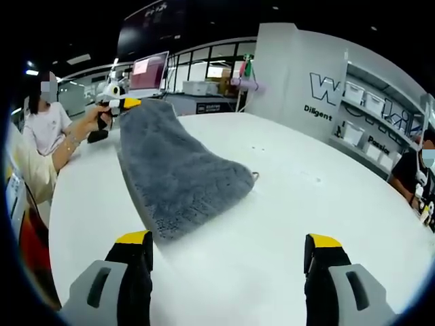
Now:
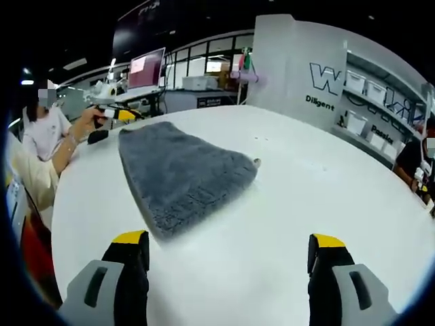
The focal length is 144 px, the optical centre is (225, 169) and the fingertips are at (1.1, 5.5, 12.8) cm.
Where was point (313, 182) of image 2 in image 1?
[308, 193]
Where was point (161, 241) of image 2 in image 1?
[162, 249]
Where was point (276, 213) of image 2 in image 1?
[272, 224]
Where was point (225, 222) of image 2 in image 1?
[224, 232]
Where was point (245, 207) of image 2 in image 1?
[243, 218]
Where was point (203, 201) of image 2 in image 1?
[206, 213]
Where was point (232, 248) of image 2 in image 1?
[230, 258]
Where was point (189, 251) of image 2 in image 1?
[188, 259]
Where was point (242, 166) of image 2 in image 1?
[243, 180]
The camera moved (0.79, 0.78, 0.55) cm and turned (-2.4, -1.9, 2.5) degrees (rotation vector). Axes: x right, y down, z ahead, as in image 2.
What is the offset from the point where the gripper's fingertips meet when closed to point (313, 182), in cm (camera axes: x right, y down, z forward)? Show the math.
In image 1: (308, 193)
Lens distortion: too large to triangulate
Depth by eye: about 27.5 cm
Right of the camera: about 19.5 cm
Down from the camera: about 2.9 cm
From the fingertips = (right, down, depth) - fingertips = (19.5, 2.9, 27.5) - (1.1, 5.5, 12.8) = (18.4, -2.6, 14.7) cm
Between the fingers? no
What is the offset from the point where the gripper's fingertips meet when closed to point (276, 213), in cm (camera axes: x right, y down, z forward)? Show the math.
In image 1: (272, 224)
Lens distortion: small
With the camera's turn undone = (272, 224) rotated by (2.4, 1.9, -2.5) degrees = (279, 216)
Shift in x = 279 - 276 = 3 px, too small to triangulate
Depth by eye: about 20.2 cm
Right of the camera: about 7.7 cm
Down from the camera: about 6.7 cm
From the fingertips = (right, down, depth) - fingertips = (7.7, 6.7, 20.2) - (1.1, 5.5, 12.8) = (6.6, 1.2, 7.4) cm
Between the fingers? no
